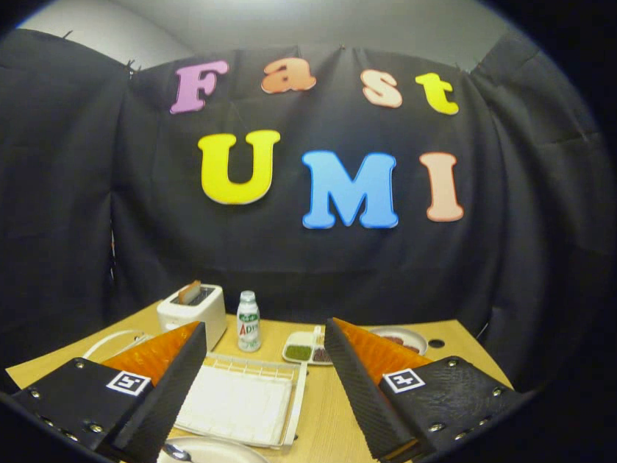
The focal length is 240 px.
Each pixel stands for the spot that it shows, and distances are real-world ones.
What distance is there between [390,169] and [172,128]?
36.12 inches

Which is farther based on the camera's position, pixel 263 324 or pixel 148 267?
pixel 148 267

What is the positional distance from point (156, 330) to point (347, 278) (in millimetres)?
666

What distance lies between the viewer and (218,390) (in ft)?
1.175

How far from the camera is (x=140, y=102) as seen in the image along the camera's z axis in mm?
810

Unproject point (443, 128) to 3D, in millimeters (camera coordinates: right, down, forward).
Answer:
(619, -507, 852)

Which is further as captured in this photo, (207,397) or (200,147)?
(200,147)

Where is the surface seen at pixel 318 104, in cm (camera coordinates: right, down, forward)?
(6.2, -58.0, 84.1)

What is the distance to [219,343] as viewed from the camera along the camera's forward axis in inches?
21.83

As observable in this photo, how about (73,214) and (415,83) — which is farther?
(415,83)

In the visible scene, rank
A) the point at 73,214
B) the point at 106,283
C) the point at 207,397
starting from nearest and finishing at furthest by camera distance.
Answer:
1. the point at 207,397
2. the point at 73,214
3. the point at 106,283

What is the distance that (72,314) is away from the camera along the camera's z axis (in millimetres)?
578

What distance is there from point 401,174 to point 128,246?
118.0 centimetres

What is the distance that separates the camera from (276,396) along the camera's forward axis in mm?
366

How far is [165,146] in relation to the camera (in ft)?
2.714

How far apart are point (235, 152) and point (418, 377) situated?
92.1 centimetres

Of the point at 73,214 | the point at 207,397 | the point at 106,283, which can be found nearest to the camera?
the point at 207,397

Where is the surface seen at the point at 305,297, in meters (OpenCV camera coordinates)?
(-0.005, 0.273, 0.840)

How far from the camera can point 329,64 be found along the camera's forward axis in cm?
84.0

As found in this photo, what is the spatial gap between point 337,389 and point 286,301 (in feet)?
1.551

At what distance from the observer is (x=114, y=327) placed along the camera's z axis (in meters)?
0.497

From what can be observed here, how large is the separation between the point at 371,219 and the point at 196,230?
0.643 m

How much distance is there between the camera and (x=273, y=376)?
432 millimetres
